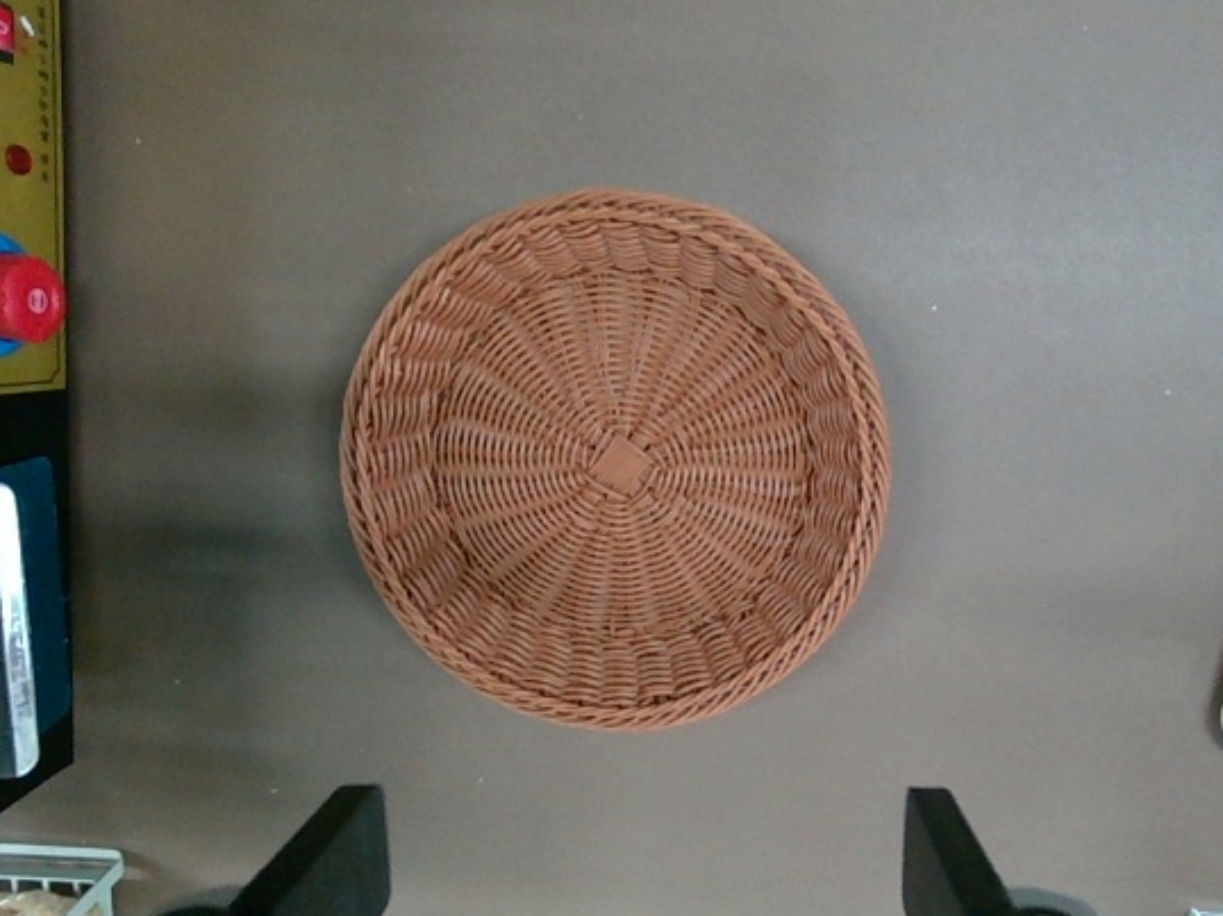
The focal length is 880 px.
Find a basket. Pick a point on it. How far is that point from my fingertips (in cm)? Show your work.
Where the fingertips would meet: pixel (652, 801), depth ≈ 16.3 cm
Basket: pixel (617, 428), depth ≈ 50.5 cm
Ahead = object depth - fingertip depth = 50.5 - 16.3 = 34.2 cm
Right of the fingertips ≈ -4.5 cm
Down from the fingertips ≈ -10.4 cm
Distance = √(ahead² + right² + down²) = √(34.2² + (-4.5)² + (-10.4)²) = 36.0 cm
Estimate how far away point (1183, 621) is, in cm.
55.8
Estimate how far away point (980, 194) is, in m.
0.491
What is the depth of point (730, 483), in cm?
51.4
